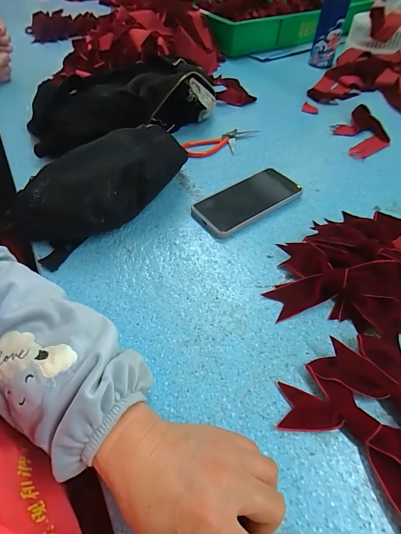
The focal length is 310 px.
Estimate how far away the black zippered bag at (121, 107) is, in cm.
58.5
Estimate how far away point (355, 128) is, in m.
0.582
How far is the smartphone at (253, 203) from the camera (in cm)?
46.4
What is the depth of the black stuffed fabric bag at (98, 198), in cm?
42.4
